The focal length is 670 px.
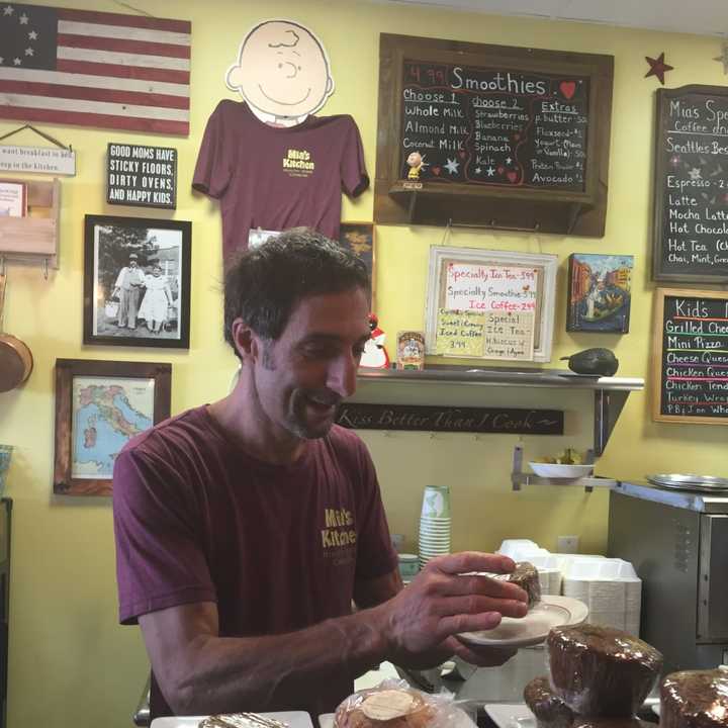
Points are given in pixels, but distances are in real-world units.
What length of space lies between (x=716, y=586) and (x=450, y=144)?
6.25 ft

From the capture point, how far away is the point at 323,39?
2.75m

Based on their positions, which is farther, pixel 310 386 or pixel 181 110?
pixel 181 110

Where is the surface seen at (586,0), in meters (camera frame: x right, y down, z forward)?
(0.90, -1.46, 2.71)

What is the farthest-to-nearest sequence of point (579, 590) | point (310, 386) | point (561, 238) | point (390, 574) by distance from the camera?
point (561, 238), point (579, 590), point (390, 574), point (310, 386)

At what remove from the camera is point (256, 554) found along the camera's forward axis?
1299mm

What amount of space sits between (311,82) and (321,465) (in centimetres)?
188

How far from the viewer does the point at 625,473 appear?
2906mm

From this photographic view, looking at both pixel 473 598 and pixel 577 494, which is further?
pixel 577 494

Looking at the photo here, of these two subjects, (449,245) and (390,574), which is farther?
(449,245)

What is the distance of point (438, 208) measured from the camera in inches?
111

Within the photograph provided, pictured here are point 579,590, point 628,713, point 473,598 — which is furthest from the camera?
point 579,590

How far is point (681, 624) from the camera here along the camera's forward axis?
229 centimetres

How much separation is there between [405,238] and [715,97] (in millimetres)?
1498

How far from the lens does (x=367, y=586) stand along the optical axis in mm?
1539

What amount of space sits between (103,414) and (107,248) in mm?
650

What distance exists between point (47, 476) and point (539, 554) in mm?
1903

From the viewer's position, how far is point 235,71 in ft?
8.88

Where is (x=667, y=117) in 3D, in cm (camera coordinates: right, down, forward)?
(131, -106, 290)

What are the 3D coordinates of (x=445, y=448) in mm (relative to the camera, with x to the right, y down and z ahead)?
(342, 355, 2834)

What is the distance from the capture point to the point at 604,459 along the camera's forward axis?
9.50 ft

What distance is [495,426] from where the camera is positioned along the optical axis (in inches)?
112

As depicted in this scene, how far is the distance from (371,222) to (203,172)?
70cm
